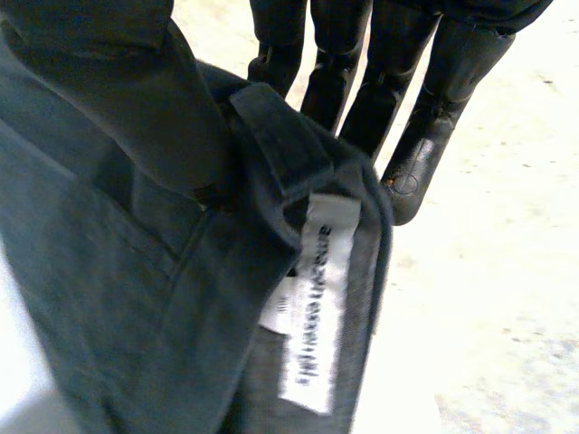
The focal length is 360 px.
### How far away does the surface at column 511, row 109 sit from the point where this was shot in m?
It's roughly 0.644 m from the lens.

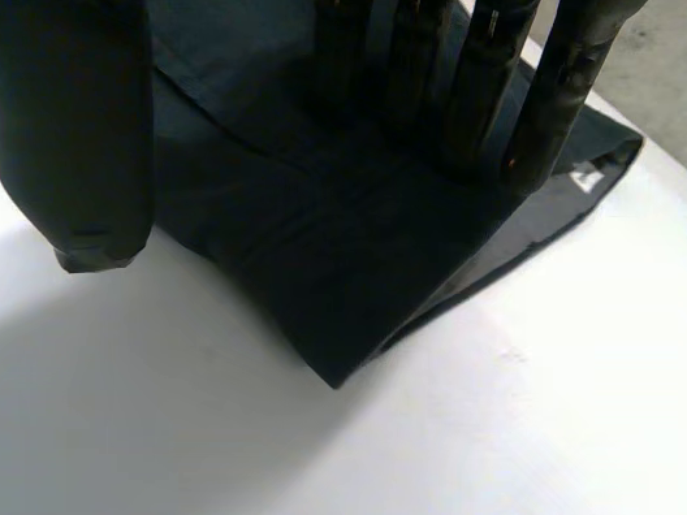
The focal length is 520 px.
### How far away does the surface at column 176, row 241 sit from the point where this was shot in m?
It's roughly 0.144 m from the lens.

